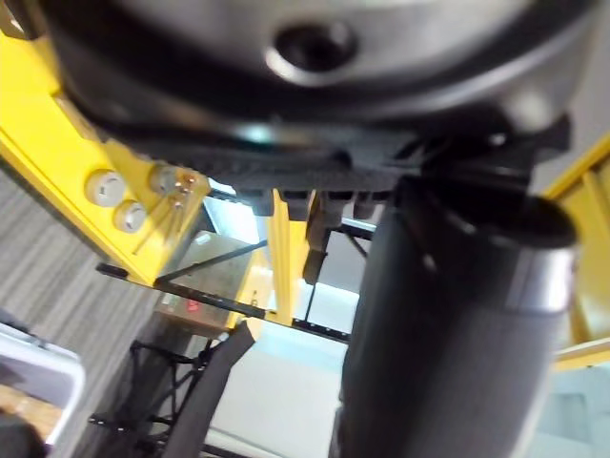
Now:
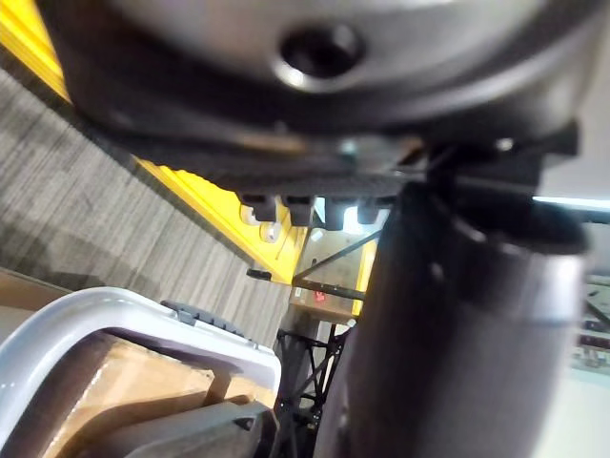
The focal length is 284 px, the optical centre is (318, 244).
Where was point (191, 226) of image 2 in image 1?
[18, 194]
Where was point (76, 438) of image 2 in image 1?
out of view
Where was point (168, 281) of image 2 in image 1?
out of view
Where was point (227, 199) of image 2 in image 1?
[70, 167]
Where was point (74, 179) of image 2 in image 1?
out of view
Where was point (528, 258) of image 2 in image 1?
moved
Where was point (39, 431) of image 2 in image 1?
out of view
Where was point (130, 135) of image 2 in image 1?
on the gripper
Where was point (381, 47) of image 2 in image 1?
moved
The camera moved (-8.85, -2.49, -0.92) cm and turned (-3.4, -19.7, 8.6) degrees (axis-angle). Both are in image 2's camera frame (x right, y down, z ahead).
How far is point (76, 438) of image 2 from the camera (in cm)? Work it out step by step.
Same point in image 1: out of view, so can't triangulate
Estimated depth ~ 19.8 cm
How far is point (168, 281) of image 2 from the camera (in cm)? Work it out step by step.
Same point in image 1: out of view, so can't triangulate
Estimated depth ~ 96.4 cm
